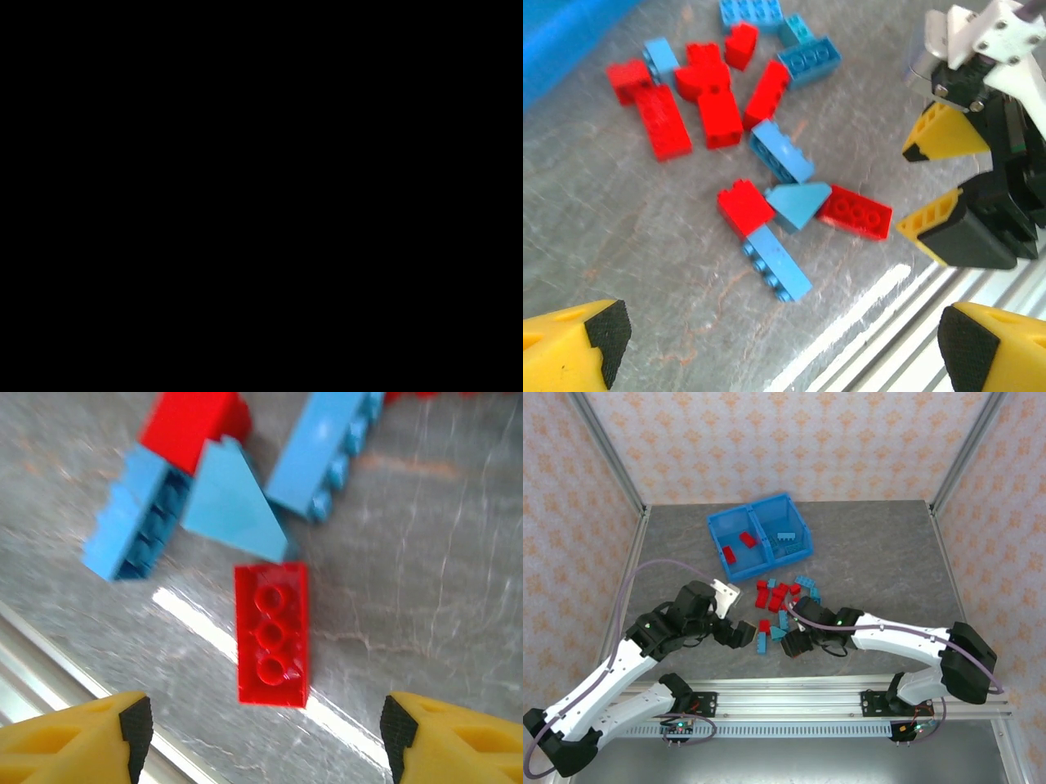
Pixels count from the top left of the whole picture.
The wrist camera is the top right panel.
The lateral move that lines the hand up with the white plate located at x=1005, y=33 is 8.4 cm to the right.
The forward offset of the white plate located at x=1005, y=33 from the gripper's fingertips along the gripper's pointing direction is 6.9 cm.
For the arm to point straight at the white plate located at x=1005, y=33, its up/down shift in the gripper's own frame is 7.5 cm up.
